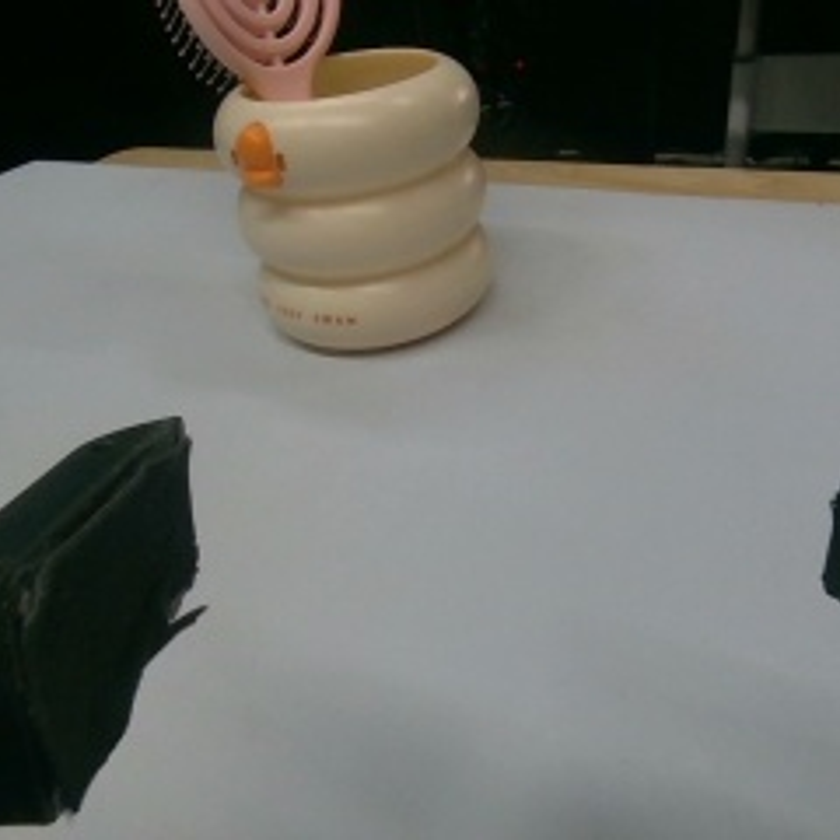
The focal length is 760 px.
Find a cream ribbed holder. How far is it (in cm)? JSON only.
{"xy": [355, 162], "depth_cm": 26.2}
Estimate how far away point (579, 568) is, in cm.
20.6
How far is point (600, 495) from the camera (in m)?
0.228
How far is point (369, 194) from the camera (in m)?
0.272
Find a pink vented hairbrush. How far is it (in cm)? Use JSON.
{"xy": [250, 40], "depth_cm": 26.3}
